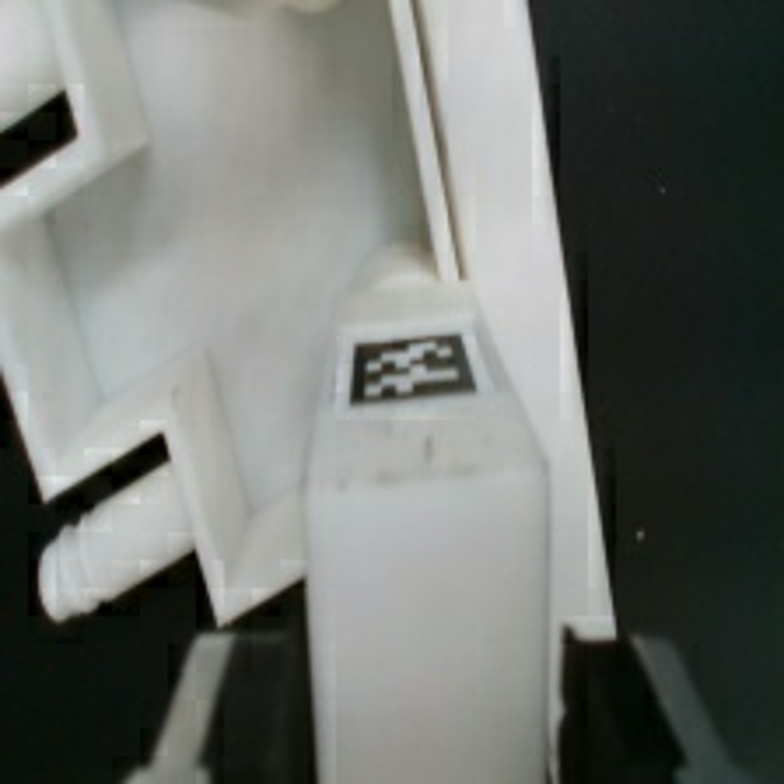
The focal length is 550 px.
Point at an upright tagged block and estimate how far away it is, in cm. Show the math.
Pixel: (428, 544)
Edges: (309, 523), (547, 523)
Apparent size = 547 - 309 = 238 px
Real size ~ 3.0 cm
Distance = focal length * real size / apparent size = 550 * 3.0 / 238 = 6.9 cm
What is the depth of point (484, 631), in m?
0.071
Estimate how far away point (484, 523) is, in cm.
6.9
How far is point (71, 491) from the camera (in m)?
0.162
